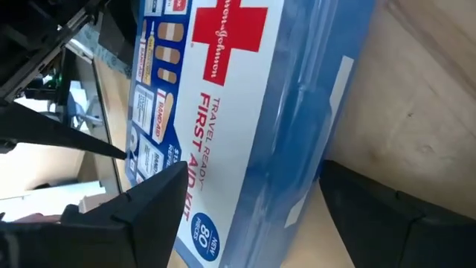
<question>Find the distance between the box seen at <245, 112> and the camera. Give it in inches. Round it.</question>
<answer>4 inches</answer>
